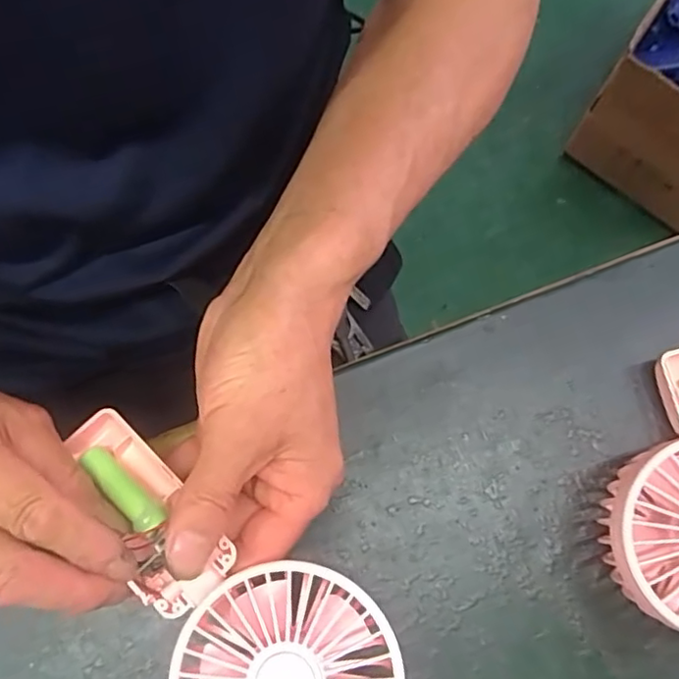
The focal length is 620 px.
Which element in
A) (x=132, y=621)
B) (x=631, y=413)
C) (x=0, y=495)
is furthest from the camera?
(x=631, y=413)

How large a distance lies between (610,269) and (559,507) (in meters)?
0.131

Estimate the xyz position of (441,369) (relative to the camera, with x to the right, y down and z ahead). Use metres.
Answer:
(0.053, 0.019, 0.330)

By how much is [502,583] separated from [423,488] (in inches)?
2.35

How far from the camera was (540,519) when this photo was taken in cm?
30.5

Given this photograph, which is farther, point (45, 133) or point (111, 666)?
point (45, 133)

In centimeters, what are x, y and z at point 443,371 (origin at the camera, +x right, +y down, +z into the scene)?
(5.4, 2.0, 33.0)

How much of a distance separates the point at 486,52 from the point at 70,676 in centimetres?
36.6

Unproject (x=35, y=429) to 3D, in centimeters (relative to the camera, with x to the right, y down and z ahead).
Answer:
(-12.6, 3.9, 24.6)

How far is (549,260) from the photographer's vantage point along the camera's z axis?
1263 millimetres

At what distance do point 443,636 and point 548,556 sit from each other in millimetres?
65

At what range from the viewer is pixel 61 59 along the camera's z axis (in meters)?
0.291

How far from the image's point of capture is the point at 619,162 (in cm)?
103.6

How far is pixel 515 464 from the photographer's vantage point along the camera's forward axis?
31.2 centimetres

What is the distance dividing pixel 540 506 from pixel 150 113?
0.274 m

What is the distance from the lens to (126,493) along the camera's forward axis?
0.849 feet

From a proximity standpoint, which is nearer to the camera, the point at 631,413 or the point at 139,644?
the point at 139,644

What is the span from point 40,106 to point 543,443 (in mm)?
295

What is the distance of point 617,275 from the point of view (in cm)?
34.4

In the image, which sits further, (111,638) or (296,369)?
(111,638)

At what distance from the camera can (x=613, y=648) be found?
28.9 centimetres

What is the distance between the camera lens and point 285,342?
0.246 metres

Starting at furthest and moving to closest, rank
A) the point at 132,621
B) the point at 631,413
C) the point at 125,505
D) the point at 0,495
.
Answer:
the point at 631,413, the point at 132,621, the point at 125,505, the point at 0,495
